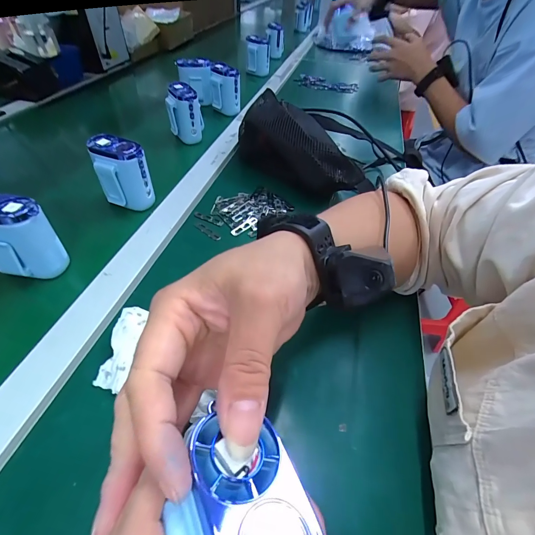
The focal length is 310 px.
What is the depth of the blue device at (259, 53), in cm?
87.3
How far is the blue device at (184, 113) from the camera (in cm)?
54.9
